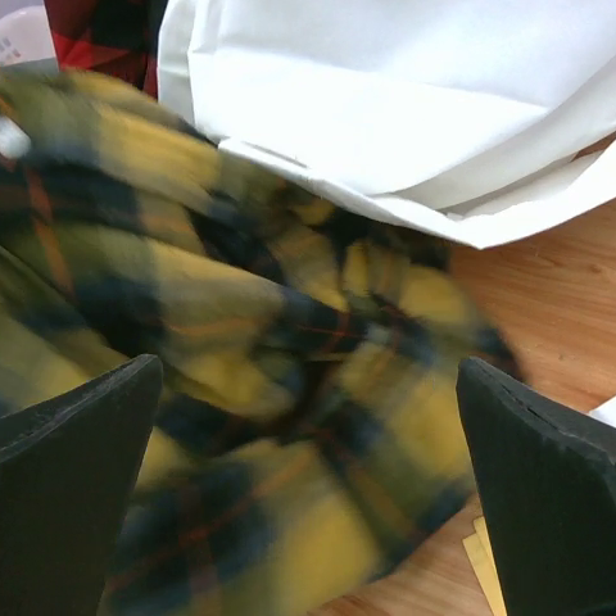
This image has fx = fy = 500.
<question>tool tip to the plaid shirt at x=108, y=37, distance please
Answer in centimetres. Round it. Use a full sentence.</question>
<answer>The Euclidean distance from the gripper fingertips to the plaid shirt at x=108, y=37 is 34 cm.</answer>
